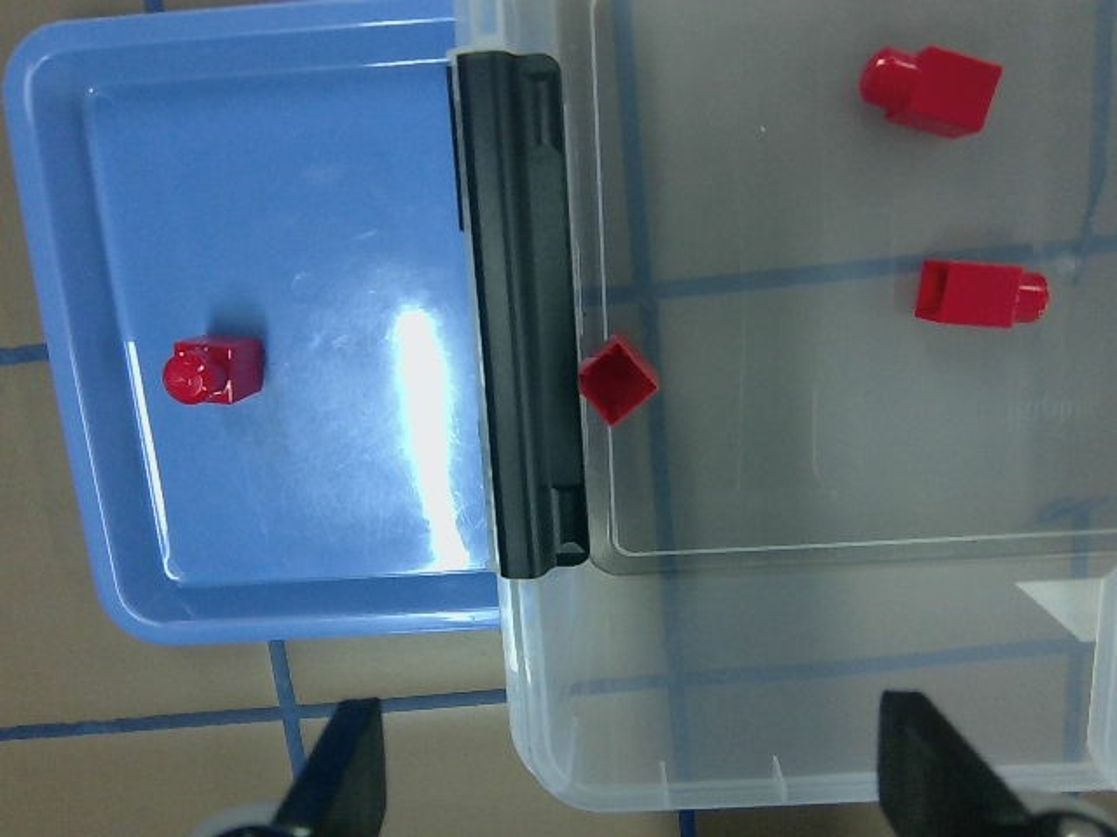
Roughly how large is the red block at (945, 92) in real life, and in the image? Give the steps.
Real span: about 6.1 cm
Edges: (864, 69), (989, 105)
Span in the image = sqrt((989 - 864)^2 + (105 - 69)^2) = 130 px
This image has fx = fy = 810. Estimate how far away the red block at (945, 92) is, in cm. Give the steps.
Depth = focal length * real span / span in the image = 810 * 6.1 / 130 = 38.0 cm
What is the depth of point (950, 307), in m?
0.399
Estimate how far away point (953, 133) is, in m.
0.398
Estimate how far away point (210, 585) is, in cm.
47.6
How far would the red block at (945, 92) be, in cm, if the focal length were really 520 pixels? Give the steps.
Depth = focal length * real span / span in the image = 520 * 6.1 / 130 = 24.4 cm
